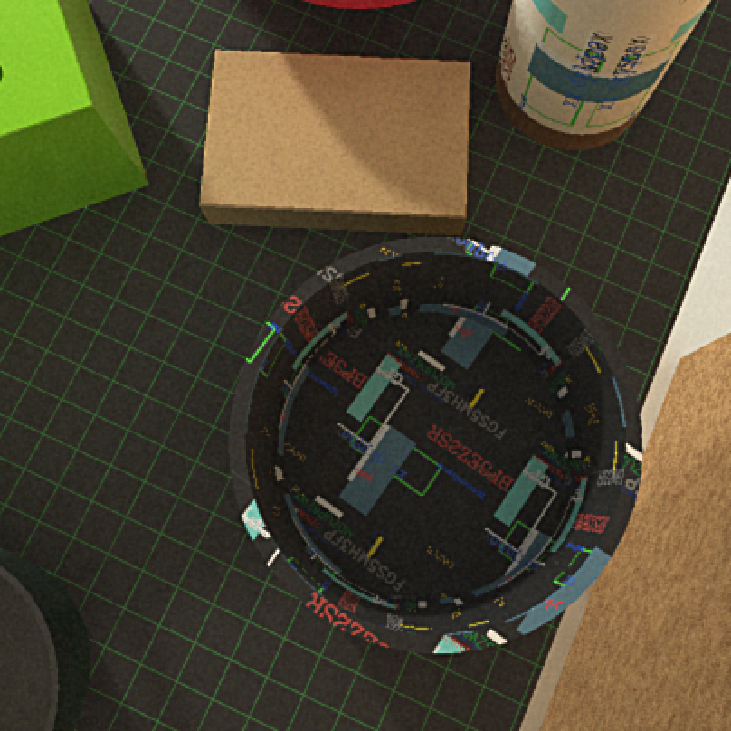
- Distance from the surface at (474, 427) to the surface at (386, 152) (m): 0.107 metres
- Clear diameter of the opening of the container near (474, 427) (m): 0.110 metres
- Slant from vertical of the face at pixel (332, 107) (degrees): 90°
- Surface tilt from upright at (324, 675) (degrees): 90°
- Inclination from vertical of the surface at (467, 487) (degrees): 90°
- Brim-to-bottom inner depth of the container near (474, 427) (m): 0.065 metres
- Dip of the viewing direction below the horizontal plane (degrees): 80°
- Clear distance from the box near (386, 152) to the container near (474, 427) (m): 0.027 metres
